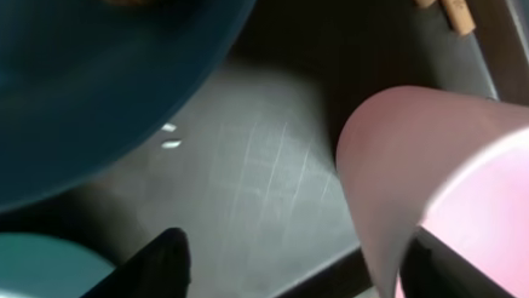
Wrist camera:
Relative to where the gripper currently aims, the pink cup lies 1.4 inches to the right and 0.9 inches up.
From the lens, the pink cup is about 3.6 inches away.
